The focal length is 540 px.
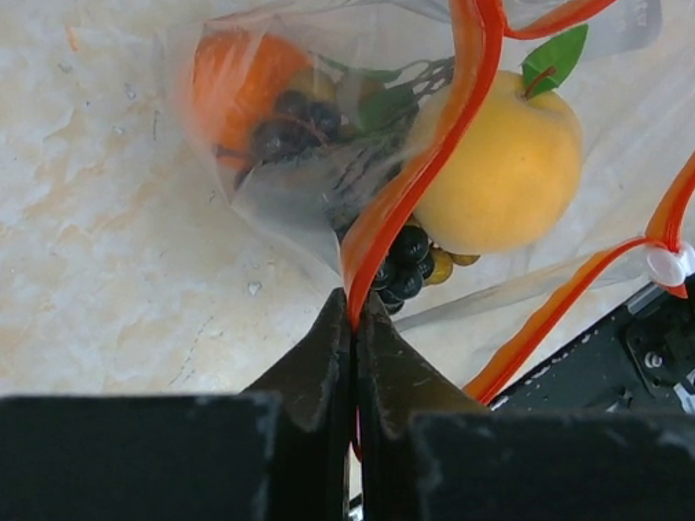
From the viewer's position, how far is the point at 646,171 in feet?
1.486

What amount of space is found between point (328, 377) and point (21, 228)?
0.296 metres

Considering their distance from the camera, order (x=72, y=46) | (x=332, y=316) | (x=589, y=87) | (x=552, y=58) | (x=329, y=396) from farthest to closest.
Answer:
1. (x=589, y=87)
2. (x=72, y=46)
3. (x=552, y=58)
4. (x=332, y=316)
5. (x=329, y=396)

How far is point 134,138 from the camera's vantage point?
33.1 cm

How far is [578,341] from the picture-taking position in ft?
1.430

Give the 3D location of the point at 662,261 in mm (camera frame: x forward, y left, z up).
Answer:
(172, -103, 0)

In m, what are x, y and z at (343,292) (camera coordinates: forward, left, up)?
(0.144, 0.001, -0.008)

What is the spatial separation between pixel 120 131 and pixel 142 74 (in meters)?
0.038

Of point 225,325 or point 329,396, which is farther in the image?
point 225,325

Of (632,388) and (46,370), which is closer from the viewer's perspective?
(46,370)

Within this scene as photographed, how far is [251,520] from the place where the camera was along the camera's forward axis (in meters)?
0.033

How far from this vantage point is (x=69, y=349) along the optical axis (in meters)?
0.324

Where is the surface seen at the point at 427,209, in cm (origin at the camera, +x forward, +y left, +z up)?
(22.7, -3.4, 2.2)

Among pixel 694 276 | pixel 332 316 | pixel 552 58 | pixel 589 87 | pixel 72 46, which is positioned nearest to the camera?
pixel 332 316

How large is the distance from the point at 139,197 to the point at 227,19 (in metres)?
0.126

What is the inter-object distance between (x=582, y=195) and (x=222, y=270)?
29.2cm

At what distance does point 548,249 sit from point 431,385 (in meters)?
0.371

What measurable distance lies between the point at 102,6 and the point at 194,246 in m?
0.158

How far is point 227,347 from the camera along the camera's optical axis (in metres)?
0.353

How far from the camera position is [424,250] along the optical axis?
25.5 cm

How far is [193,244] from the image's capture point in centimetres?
34.4

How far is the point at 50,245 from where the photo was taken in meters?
0.319

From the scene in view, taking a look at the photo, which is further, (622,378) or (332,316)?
(622,378)
